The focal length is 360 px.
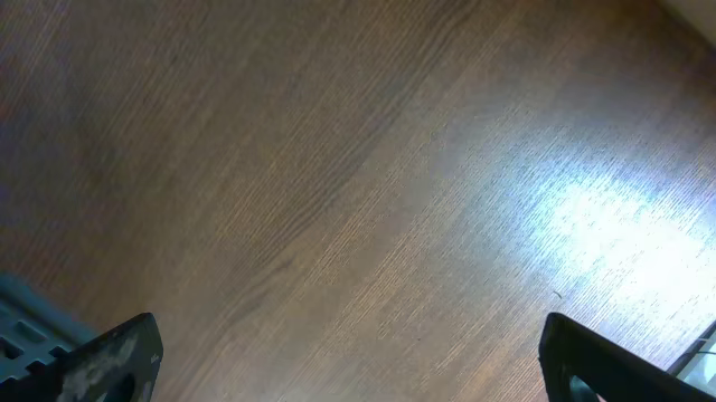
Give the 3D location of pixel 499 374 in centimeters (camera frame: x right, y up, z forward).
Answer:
(14.7, -17.8, 36.6)

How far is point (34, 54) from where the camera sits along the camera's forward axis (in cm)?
30.3

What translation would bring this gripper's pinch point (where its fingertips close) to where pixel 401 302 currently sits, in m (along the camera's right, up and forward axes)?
(0.045, -0.064, 0.255)

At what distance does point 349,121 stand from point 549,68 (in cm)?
18.1

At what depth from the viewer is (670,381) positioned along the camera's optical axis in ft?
0.202

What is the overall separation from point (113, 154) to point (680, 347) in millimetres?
578

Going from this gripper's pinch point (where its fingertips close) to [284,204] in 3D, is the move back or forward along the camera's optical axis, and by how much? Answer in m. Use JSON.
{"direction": "forward", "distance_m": 0.236}

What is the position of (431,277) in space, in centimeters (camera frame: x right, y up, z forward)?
(7.3, -7.4, 34.6)

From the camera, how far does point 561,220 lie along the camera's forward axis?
1.111 ft

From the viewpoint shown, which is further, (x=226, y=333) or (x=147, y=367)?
(x=226, y=333)

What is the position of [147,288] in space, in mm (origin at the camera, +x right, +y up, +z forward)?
(-196, -84, 341)

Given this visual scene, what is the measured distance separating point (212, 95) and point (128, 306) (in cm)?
21.6

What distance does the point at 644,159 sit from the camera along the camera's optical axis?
1.081 ft

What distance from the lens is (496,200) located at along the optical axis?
0.334 metres

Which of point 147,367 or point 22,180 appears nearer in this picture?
point 147,367

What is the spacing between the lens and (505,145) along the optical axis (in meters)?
0.325

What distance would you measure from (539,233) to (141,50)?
1.281ft

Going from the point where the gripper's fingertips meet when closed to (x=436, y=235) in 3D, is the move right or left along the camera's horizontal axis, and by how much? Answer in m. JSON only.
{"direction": "right", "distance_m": 0.077}

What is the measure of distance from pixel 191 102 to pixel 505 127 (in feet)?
0.906

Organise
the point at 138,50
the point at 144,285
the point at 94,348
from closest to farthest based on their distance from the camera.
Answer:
the point at 94,348, the point at 138,50, the point at 144,285

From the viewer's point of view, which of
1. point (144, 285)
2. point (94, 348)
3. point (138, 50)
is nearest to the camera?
point (94, 348)

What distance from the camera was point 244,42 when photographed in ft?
1.003

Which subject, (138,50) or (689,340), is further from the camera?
(689,340)

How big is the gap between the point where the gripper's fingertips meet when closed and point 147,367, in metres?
0.048

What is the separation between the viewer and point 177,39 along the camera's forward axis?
304 millimetres

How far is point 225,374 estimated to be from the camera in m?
0.358

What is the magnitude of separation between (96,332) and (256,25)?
32.5cm
